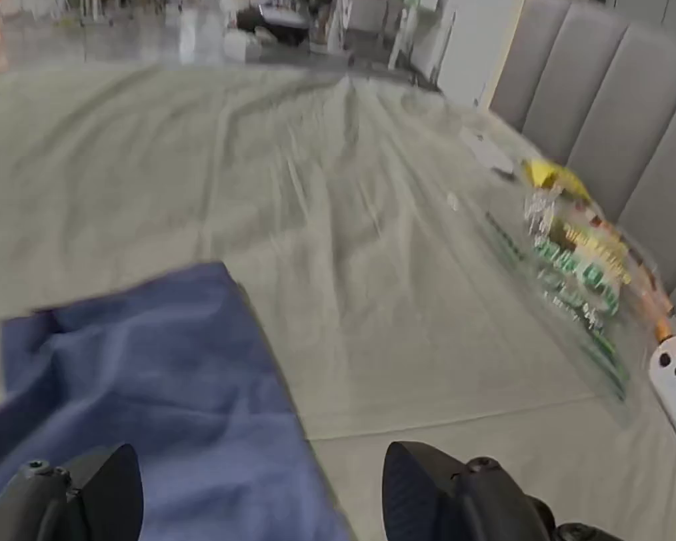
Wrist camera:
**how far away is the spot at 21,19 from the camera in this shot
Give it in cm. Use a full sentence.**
The spot at 21,19 is at a depth of 365.8 centimeters.

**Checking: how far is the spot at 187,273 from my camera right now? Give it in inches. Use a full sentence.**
From the lens, the spot at 187,273 is about 9.4 inches away.

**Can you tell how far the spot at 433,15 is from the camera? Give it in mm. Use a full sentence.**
From where the picture was taken, the spot at 433,15 is about 3037 millimeters away.

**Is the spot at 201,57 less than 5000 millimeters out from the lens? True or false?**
true

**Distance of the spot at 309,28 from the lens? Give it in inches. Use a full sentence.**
The camera is separated from the spot at 309,28 by 128.3 inches.

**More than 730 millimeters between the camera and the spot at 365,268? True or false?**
false

